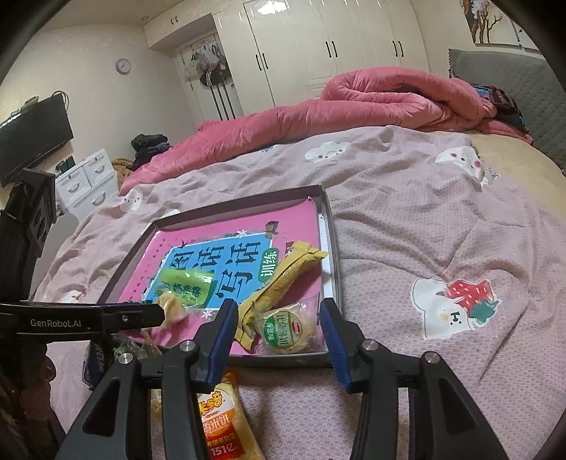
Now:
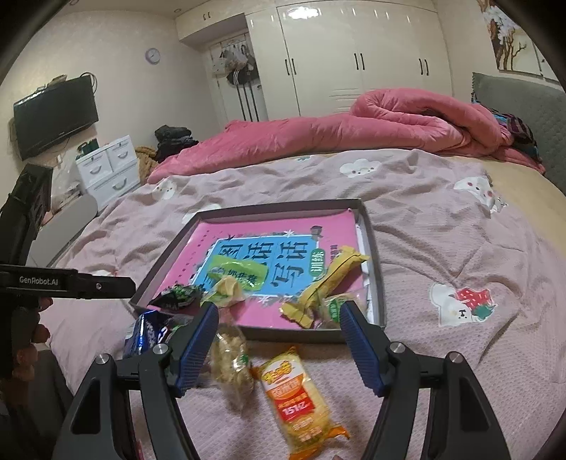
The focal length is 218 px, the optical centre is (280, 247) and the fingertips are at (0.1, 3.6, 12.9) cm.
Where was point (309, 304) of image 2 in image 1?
[246, 321]
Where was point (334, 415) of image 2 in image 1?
[277, 456]
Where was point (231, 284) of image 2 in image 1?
[165, 302]
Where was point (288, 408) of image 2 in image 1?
[215, 448]
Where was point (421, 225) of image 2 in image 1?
[396, 207]
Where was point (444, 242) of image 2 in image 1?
[428, 225]
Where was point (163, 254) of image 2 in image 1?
[118, 270]
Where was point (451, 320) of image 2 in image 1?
[440, 328]
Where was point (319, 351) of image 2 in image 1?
[262, 378]
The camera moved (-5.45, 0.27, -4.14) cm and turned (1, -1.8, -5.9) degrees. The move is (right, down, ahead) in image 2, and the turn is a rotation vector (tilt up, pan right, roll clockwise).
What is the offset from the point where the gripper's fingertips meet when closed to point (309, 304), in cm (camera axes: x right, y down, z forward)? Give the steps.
Match in image 1: (246, 321)
Lens distortion: small
With the camera's turn undone = (246, 321) rotated by (-1, 1.8, 5.9) degrees = (245, 321)
Parallax in x = 245 - 309 = -64 px
Pixels from centre = 245 - 280 = -35 px
Depth = (focal length × move right - pixels from centre × move ahead) / parallax = (218 × (-5.45) - (-35) × (-4.14)) / (-64) = (-1188.1 - 144.9) / (-64) = -1333 / (-64) = 20.8 cm
Right of the camera = (x - centre x) × depth / focal length = (309 - 280) × 20.8 / 218 = 2.8 cm
Down from the camera = (y - centre y) × depth / focal length = (304 - 247) × 20.8 / 218 = 5.4 cm
Offset = (right, down, depth) - fingertips = (2.8, 5.4, 20.8) - (0.1, 3.6, 12.9) = (2.7, 1.8, 7.9) cm
If I closed now, would that point be between the fingertips? no
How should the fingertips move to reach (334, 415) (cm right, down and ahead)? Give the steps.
Match in image 1: (277, 456)
Lens distortion: too large to triangulate
Depth by eye ≈ 13.0 cm
Right of the camera ≈ 4.3 cm
Down from the camera ≈ 13.3 cm
Offset = (right, down, depth) - fingertips = (4.3, 13.3, 13.0) - (0.1, 3.6, 12.9) = (4.2, 9.7, 0.1) cm
If I closed now, would that point be between the fingertips? no
